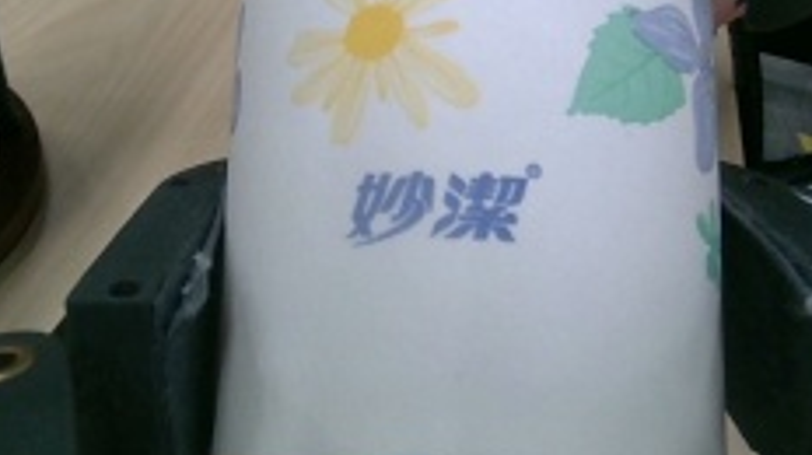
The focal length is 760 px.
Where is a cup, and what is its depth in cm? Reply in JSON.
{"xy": [474, 225], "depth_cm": 5.8}
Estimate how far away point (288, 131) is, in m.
0.066
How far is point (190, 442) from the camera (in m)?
0.069
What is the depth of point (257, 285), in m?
0.065
